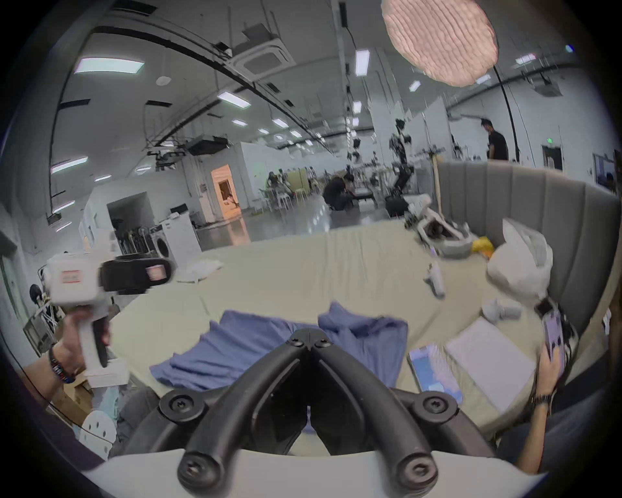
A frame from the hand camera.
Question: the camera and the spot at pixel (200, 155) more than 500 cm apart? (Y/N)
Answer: Y

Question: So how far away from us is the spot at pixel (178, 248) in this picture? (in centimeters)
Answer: 236.8 cm from the camera.

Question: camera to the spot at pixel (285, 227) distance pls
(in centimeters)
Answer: The camera is 374.9 cm from the spot at pixel (285, 227).

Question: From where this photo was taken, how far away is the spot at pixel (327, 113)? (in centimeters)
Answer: Maybe 656.9 cm.

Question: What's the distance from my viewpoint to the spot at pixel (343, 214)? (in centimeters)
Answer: 359.7 cm from the camera.

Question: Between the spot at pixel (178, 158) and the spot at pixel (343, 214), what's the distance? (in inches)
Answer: It's about 295.6 in.

